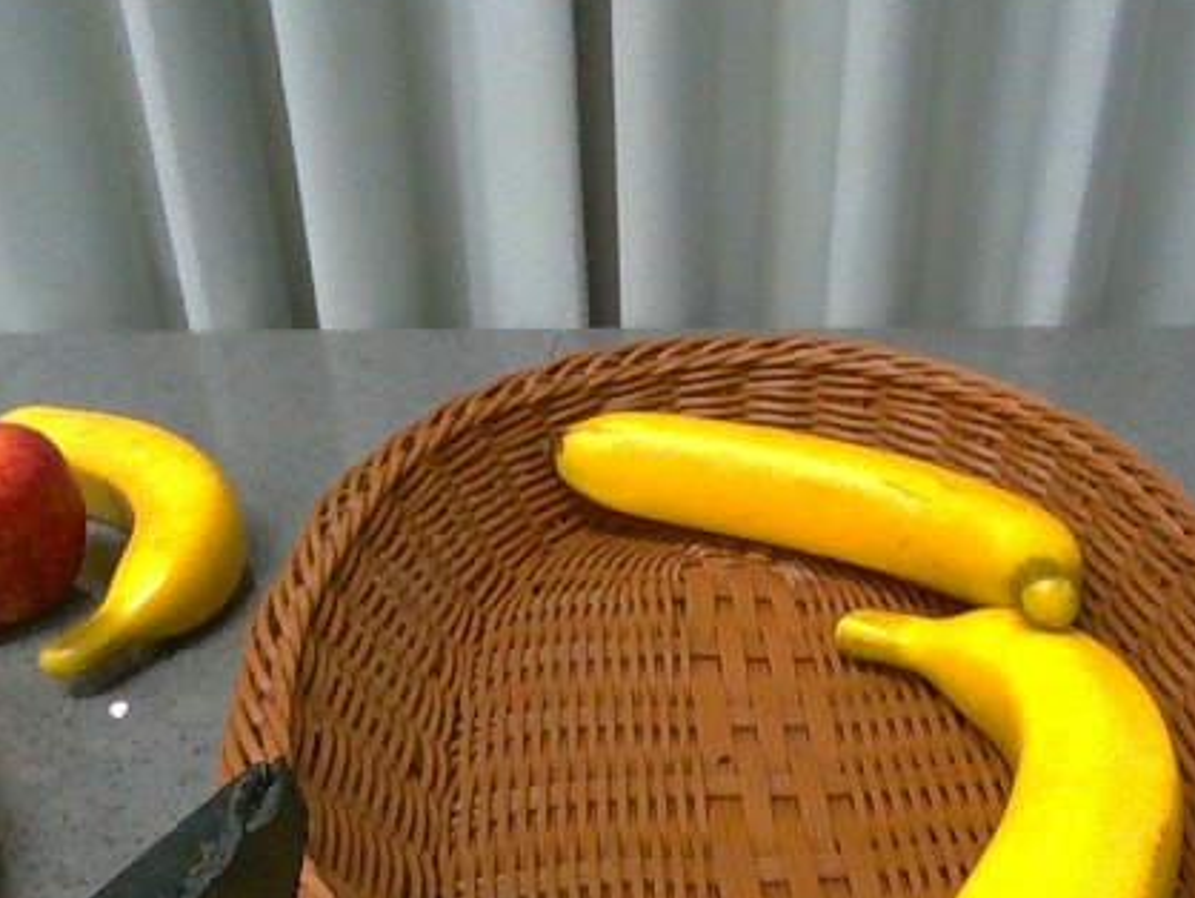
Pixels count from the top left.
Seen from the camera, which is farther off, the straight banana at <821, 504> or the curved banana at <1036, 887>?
The straight banana.
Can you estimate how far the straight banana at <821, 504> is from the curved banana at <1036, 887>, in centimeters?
17.2 cm.
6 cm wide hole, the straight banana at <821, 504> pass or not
Yes.
